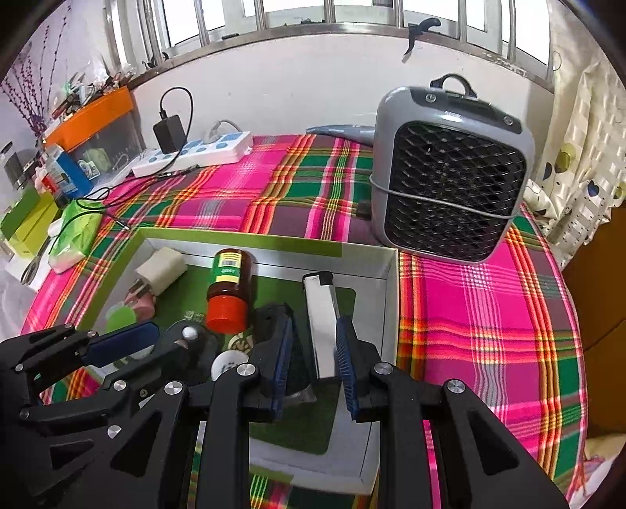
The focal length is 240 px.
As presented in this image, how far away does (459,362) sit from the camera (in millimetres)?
131

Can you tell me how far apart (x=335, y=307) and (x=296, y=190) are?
164 mm

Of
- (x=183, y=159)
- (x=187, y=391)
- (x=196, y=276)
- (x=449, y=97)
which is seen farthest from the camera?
(x=183, y=159)

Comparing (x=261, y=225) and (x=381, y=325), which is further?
(x=261, y=225)

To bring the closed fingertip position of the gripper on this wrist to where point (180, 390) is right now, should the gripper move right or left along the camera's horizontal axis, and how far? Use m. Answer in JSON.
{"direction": "left", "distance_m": 0.045}

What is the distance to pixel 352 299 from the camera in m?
0.17

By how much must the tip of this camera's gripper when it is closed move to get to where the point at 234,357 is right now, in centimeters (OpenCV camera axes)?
(-4.7, 2.0, 0.1)

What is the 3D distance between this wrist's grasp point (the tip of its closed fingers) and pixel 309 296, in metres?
0.03

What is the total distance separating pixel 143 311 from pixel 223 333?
78 millimetres

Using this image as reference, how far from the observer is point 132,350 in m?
0.11

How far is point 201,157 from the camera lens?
1.079 ft

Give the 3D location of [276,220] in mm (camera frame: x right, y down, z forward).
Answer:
(-34, -41, 229)

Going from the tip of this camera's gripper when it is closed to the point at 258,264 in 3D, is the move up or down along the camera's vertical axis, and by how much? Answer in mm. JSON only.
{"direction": "up", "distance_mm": 35}

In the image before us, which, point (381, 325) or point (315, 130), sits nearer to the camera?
point (381, 325)

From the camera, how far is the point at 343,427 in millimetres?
116

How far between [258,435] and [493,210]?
20.7 cm

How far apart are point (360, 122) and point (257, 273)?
1.423ft

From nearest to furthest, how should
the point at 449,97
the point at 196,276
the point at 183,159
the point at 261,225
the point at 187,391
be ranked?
the point at 187,391 → the point at 449,97 → the point at 196,276 → the point at 261,225 → the point at 183,159

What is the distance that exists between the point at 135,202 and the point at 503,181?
455mm

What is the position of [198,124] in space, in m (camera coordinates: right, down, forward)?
(-0.282, -0.343, 0.478)

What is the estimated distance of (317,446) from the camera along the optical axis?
10.9cm

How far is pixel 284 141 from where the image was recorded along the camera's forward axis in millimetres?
367

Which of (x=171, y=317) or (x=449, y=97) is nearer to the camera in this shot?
(x=449, y=97)

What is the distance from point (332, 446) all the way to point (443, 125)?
193mm

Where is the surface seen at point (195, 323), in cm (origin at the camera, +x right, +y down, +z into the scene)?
(-7.8, 4.1, 14.6)

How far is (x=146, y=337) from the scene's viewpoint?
0.12m

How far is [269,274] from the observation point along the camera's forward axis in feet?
0.62
